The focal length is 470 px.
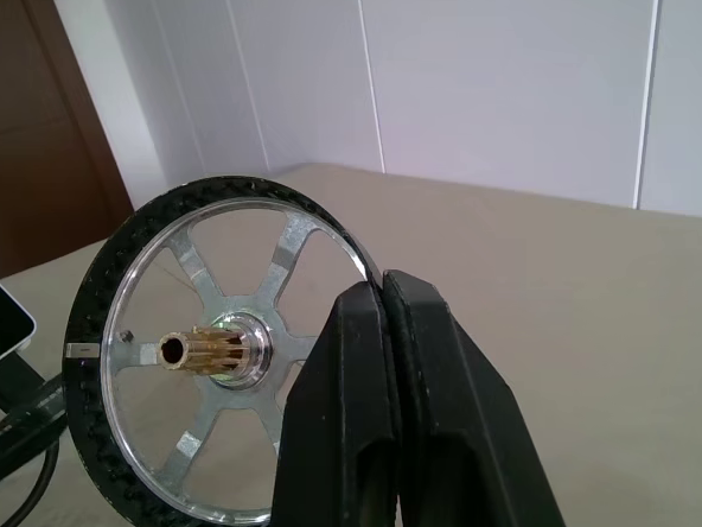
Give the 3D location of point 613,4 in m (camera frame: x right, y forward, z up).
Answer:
(0.238, 0.422, 0.235)

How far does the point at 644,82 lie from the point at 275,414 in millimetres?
477

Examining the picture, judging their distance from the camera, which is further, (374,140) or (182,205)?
(374,140)

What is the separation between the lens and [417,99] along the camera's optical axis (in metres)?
0.638

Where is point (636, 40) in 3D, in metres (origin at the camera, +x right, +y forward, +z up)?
(0.257, 0.422, 0.201)

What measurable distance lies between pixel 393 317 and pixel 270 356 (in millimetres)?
41

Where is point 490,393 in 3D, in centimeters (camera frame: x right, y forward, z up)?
(1.9, 6.4, -1.8)

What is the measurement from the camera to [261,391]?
0.107 metres

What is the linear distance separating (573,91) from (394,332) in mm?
497

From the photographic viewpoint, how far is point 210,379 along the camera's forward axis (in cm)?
10.7

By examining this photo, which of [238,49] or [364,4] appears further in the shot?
[238,49]

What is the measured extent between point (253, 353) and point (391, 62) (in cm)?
62.4

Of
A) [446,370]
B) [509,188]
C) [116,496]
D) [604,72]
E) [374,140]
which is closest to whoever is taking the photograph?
[446,370]

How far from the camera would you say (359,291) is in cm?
8.7

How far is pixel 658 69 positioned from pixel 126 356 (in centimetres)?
49.1

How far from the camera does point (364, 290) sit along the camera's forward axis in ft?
0.287

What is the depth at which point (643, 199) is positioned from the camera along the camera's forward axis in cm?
47.1

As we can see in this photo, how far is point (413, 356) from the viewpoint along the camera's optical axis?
6.7 cm

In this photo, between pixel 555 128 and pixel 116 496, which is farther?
pixel 555 128

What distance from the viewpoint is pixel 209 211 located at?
0.371 ft

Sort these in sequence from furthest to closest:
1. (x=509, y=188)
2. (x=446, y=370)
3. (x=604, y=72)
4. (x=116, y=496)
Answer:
(x=509, y=188) > (x=604, y=72) > (x=116, y=496) > (x=446, y=370)

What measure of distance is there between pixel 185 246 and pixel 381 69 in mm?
623

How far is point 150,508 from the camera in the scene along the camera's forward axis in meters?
0.102
